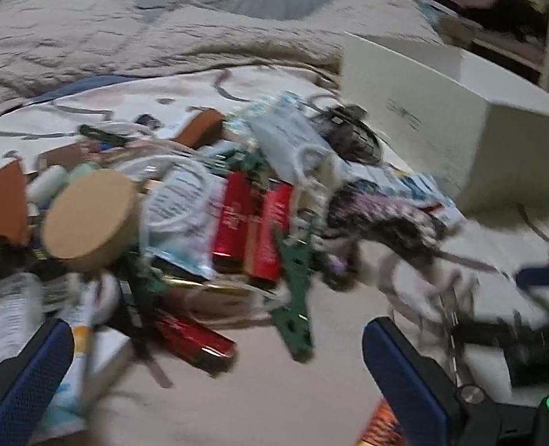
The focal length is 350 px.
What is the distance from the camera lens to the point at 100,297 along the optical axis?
0.161 metres

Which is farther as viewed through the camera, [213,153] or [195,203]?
[213,153]

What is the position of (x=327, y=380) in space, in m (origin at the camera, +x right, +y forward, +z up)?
(0.031, 0.169, -0.083)

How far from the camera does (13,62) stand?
44.6 centimetres

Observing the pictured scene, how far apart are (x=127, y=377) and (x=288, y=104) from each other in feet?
0.973

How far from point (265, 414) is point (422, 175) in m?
0.270

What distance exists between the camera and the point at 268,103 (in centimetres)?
37.0

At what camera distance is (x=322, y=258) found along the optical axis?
22.4 centimetres

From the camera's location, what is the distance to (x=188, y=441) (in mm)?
135

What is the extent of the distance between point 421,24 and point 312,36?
25.0 centimetres

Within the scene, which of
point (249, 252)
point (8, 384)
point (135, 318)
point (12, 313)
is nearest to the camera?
point (8, 384)

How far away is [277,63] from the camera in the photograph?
0.549 m

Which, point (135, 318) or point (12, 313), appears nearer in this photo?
point (12, 313)

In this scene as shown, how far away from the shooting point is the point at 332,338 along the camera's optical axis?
0.191 metres

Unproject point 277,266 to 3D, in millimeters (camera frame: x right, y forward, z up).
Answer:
(2, 225, -28)

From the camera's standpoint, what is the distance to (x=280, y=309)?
0.196m

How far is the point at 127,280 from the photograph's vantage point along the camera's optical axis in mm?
177

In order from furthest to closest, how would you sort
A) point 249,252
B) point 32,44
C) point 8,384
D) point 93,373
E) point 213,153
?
1. point 32,44
2. point 213,153
3. point 249,252
4. point 93,373
5. point 8,384

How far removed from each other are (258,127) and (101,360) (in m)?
0.203

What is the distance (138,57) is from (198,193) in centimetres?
46.9

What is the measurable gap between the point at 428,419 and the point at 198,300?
0.151m

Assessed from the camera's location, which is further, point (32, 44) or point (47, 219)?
point (32, 44)

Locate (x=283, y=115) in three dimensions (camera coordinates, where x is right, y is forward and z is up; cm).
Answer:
(1.0, 30.8, 9.8)
